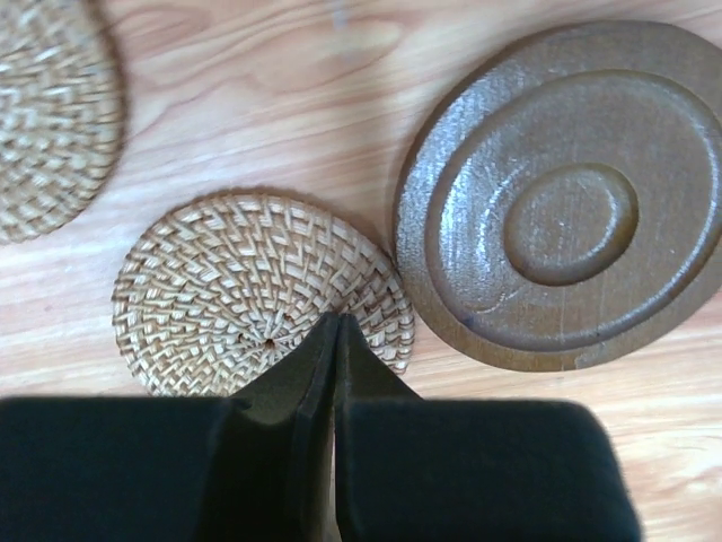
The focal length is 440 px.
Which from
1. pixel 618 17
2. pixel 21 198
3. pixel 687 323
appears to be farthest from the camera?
pixel 687 323

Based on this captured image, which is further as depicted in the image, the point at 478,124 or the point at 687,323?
the point at 687,323

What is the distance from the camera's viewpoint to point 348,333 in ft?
0.40

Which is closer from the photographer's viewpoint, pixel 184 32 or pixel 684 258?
pixel 184 32

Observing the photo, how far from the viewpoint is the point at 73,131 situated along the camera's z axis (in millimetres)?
124

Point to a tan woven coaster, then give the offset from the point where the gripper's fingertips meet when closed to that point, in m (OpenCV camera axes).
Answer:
[265,295], offset (-0.025, -0.010, 0.002)

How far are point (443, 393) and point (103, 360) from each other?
5.28 inches

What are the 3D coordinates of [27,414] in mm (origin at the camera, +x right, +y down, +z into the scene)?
(-25, 11, 33)

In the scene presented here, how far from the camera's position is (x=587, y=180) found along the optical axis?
129 millimetres

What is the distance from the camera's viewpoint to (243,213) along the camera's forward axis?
137mm

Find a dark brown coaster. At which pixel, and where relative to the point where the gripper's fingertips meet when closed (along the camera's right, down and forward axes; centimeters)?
[563, 192], offset (6.8, -4.2, -1.8)

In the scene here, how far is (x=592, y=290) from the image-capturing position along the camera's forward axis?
143mm

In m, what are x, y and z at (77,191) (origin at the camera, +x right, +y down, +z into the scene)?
(-0.085, -0.023, 0.132)

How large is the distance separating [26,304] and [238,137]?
10.3cm

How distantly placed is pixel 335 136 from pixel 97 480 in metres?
0.11

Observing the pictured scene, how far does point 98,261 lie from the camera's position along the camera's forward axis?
0.15 metres

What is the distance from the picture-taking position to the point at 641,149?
0.12m

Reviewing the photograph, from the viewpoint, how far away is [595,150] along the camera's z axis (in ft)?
0.41

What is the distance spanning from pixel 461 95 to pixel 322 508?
0.345ft
